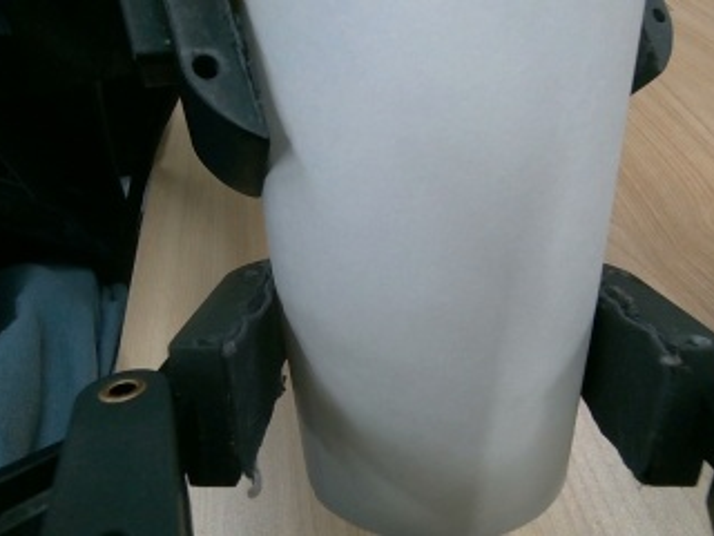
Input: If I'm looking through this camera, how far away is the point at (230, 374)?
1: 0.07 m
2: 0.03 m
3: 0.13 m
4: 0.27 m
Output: 1
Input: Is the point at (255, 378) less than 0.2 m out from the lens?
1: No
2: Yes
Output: 2
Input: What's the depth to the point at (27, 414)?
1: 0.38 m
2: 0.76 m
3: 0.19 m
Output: 3
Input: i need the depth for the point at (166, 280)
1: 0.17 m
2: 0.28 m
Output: 2
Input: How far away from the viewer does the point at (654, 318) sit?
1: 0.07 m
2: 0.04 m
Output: 1
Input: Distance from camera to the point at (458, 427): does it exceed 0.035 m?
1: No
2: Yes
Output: 2
